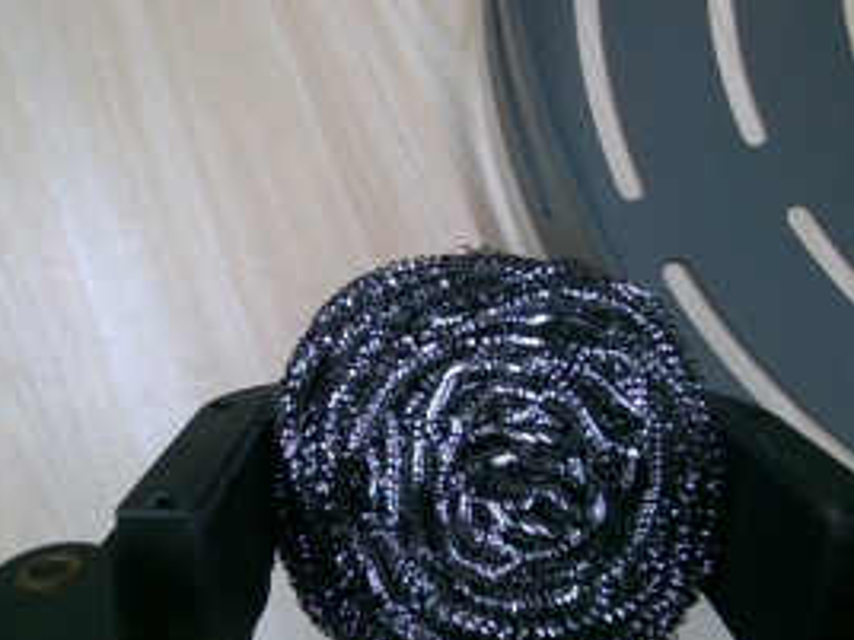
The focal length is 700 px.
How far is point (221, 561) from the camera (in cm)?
7.2
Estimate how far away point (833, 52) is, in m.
0.205
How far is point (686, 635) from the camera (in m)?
0.187
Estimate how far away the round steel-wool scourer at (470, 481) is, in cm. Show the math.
Physical size ~ 5.3 cm
Opposite edges: (283, 487), (723, 475)
Size in pixels = sqrt((723 - 283)**2 + (487 - 475)**2) = 440 px
Depth = focal length * physical size / size in pixels = 700 * 5.3 / 440 = 8.4 cm
